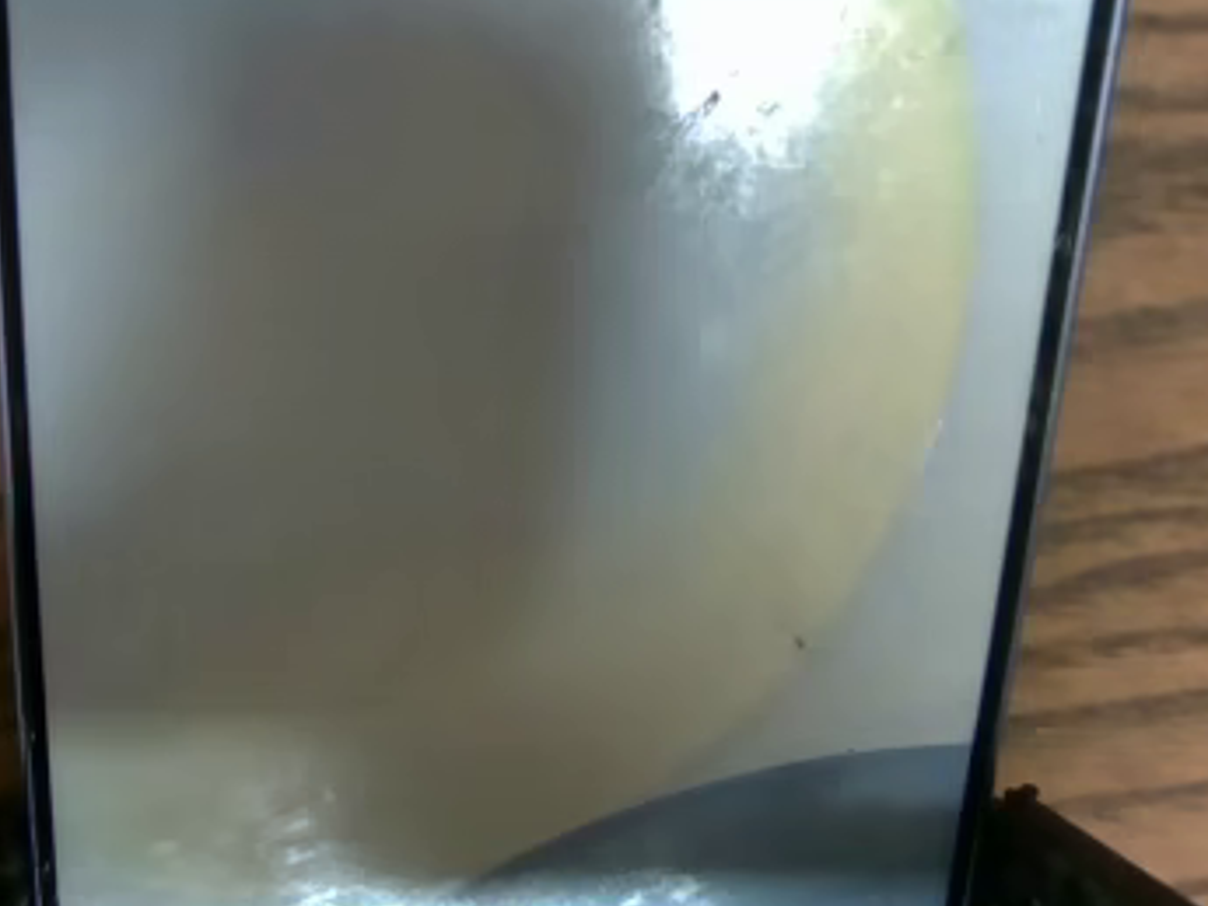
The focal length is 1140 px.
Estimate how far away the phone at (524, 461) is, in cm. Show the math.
True size ≈ 7.2 cm
Endpoints: (8, 461), (1038, 461)
Size in pixels = 1038 − 8 = 1030 px
Distance = focal length × true size ÷ size in pixels = 1140 × 7.2 ÷ 1030 = 8.0 cm
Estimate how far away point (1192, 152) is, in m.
0.087
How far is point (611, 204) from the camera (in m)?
0.073
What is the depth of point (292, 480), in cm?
7.8
